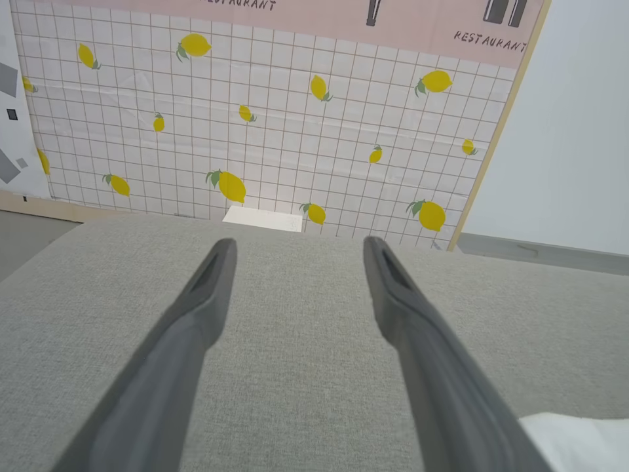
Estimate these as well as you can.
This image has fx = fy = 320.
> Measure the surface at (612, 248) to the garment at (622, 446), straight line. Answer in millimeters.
1353 millimeters.
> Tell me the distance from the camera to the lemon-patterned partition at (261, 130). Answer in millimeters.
836 millimeters.
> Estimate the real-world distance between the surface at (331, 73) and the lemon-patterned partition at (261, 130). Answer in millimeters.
227 millimeters.
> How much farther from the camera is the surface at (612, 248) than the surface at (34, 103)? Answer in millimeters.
446 millimeters.
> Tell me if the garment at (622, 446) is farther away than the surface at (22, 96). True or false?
False.
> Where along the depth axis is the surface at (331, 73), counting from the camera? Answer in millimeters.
771 millimeters.
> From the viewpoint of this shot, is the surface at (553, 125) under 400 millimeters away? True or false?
False.
